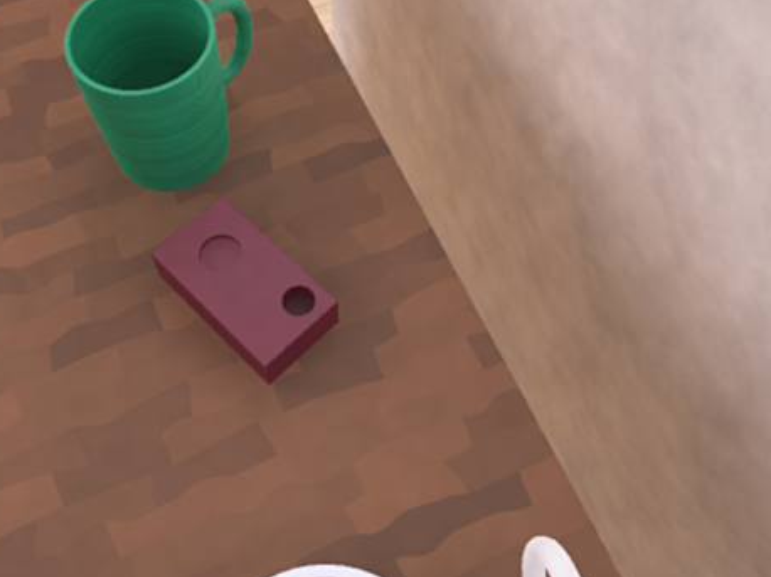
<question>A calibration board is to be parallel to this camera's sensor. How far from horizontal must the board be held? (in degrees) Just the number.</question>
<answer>26</answer>
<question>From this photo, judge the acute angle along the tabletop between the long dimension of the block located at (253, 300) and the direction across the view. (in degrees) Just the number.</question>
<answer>44</answer>
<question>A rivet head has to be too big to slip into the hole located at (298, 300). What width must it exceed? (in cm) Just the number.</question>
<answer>2</answer>
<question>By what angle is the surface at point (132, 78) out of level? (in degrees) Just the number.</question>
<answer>87</answer>
